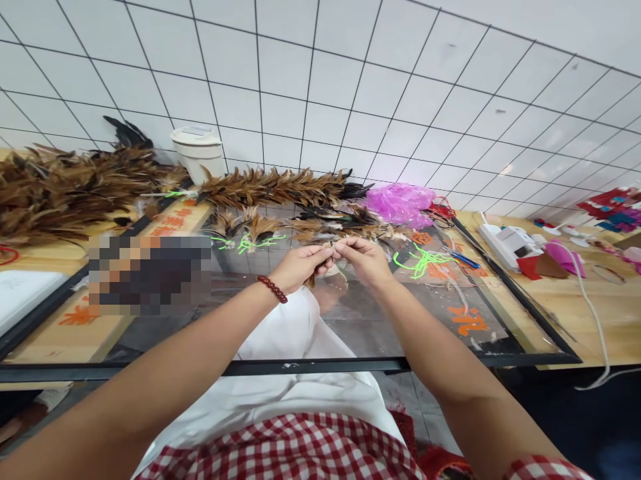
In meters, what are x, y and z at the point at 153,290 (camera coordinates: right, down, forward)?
(-0.250, 0.101, 0.339)

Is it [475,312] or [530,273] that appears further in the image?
[530,273]

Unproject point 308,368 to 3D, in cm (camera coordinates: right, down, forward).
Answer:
(-1.5, 21.6, 26.5)

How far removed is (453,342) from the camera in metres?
0.252

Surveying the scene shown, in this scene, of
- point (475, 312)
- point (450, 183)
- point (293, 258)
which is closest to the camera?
point (293, 258)

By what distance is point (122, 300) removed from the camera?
319mm

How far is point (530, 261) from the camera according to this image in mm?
471

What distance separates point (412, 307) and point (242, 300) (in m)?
0.229

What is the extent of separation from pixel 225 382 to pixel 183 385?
178 millimetres

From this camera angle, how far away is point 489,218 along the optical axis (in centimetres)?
74.9

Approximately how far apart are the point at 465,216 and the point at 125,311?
0.935 metres

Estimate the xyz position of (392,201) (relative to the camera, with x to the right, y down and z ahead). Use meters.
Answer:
(0.191, -0.135, 0.544)

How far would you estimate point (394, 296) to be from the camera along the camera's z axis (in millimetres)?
304

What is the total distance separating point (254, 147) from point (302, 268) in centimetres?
47.6

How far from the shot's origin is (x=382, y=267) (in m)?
0.317

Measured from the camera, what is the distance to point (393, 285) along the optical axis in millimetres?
309

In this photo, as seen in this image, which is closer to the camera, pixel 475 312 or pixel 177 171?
pixel 475 312

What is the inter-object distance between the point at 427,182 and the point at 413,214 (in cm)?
20.0

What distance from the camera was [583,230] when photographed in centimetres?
74.3

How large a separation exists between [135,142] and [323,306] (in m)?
1.008

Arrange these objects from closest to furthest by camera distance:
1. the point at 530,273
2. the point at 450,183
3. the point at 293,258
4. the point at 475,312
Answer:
the point at 293,258 → the point at 475,312 → the point at 530,273 → the point at 450,183

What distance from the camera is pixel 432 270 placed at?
448 millimetres

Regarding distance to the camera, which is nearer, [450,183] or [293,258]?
[293,258]
